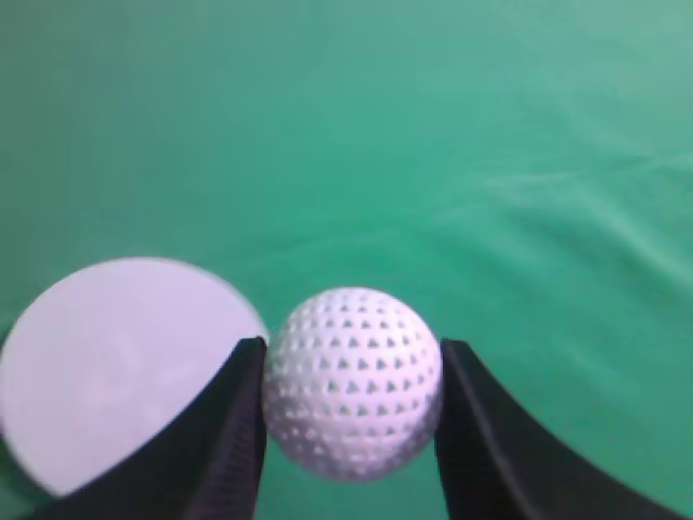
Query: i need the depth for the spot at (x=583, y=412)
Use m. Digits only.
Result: 0.266
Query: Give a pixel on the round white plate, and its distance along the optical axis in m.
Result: (x=102, y=368), 0.245 m
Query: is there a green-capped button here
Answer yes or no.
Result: no
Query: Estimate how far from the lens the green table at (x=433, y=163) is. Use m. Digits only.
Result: 0.268
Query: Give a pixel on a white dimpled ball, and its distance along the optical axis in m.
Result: (x=352, y=382), 0.101 m
